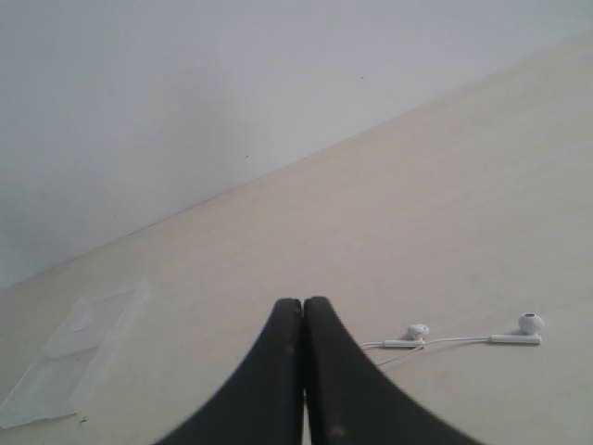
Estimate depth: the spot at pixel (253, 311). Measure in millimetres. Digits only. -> 459
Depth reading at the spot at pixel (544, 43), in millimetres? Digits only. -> 649
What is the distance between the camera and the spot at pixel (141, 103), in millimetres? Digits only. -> 656
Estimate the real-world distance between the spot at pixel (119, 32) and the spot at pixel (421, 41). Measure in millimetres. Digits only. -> 403
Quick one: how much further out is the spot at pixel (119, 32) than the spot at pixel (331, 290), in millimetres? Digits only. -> 170
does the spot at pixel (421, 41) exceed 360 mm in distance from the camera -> yep
